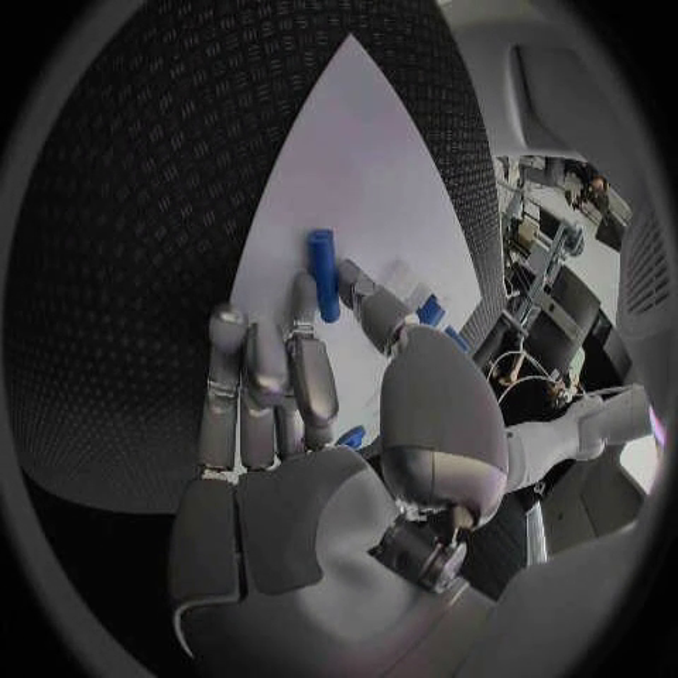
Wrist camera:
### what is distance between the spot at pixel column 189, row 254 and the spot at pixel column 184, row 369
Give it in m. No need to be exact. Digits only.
0.07

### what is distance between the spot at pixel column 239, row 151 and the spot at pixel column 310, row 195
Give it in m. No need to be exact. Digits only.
0.04

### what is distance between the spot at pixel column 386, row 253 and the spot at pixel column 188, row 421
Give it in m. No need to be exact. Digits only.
0.20

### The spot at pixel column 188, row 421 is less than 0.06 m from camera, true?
No.

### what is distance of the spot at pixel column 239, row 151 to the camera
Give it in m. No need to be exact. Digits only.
0.07

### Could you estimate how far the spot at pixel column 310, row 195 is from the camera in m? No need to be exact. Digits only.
0.09

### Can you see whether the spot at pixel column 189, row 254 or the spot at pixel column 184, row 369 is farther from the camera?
spot at pixel column 184, row 369

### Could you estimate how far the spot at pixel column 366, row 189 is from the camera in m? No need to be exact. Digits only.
0.10

